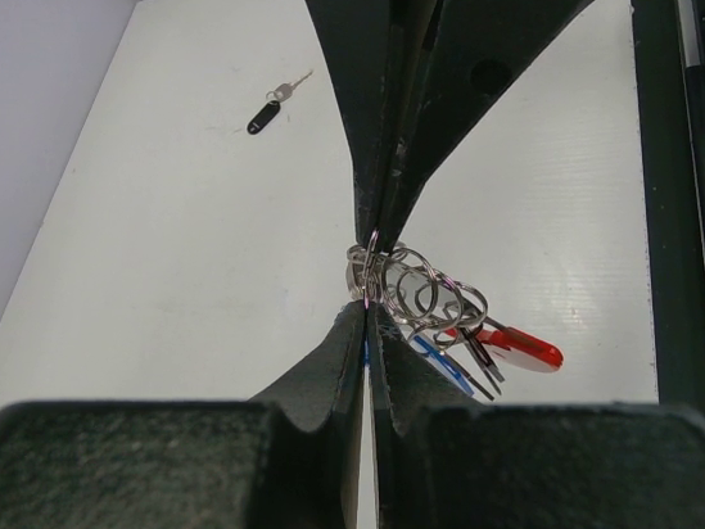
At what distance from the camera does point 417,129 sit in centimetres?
11.2

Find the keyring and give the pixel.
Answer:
[424, 290]

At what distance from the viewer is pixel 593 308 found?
35.7cm

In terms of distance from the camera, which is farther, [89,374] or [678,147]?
[89,374]

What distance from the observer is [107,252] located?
59.6 cm

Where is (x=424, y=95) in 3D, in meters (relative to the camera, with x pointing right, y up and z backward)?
(0.015, 0.035, -0.103)

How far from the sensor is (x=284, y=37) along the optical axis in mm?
620

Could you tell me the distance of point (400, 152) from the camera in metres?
0.123

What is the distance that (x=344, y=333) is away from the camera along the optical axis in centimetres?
11.7

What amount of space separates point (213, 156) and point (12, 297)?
0.313 metres

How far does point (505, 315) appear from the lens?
1.250 feet

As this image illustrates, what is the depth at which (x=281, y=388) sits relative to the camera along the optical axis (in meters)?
0.086

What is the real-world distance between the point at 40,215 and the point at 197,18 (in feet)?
1.132

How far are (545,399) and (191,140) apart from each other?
19.23 inches

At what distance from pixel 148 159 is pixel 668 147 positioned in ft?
1.843

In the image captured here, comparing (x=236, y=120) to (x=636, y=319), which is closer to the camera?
(x=636, y=319)

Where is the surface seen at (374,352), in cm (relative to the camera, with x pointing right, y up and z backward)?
(0.5, -1.8, -10.5)
